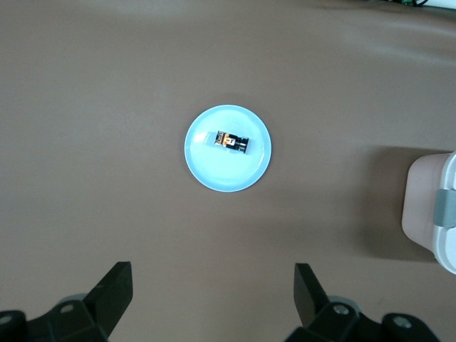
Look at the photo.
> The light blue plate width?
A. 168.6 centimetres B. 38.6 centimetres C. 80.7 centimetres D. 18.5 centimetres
D
